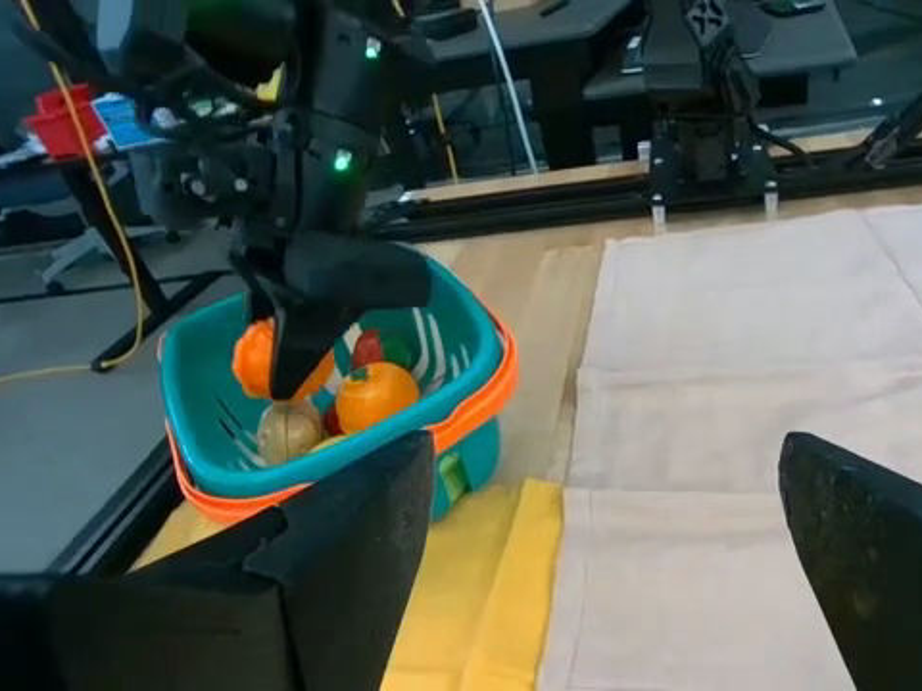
Measured from the fingertips in the gripper frame, the yellow cloth at 469,642 lies 49 mm to the left, 163 mm down and 122 mm forward.
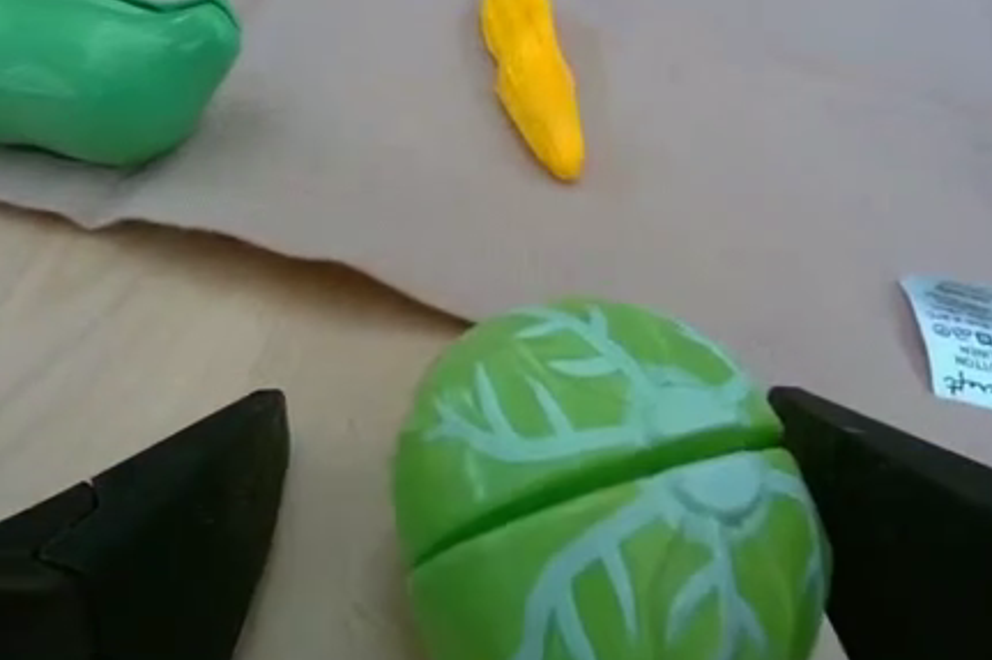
Measured from the fingertips in the gripper frame, the yellow fruit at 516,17 lies 7 mm to the right, 59 mm up and 88 mm forward.
